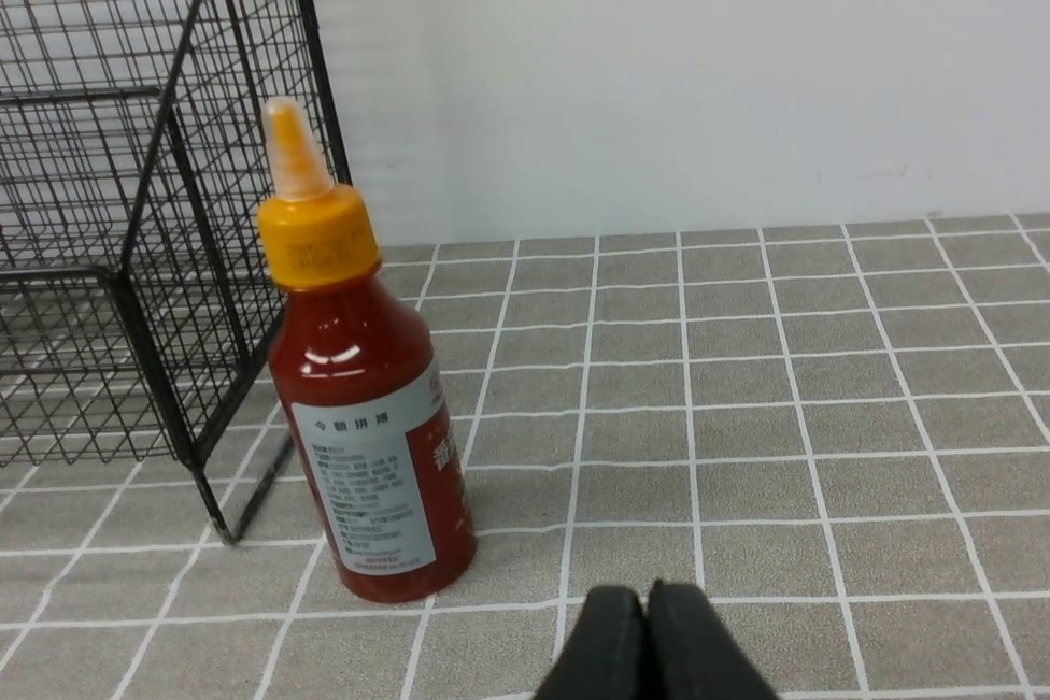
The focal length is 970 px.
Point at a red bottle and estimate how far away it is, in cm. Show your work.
Location: (360, 377)
Edges: (286, 98), (412, 600)
Apparent size = √((412 − 286)² + (600 − 98)²) = 518 px
Actual size ≈ 17.6 cm
Distance = focal length × actual size ÷ apparent size = 970 × 17.6 ÷ 518 = 33.0 cm
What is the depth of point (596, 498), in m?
0.395
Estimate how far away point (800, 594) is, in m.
0.345
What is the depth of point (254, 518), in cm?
39.9
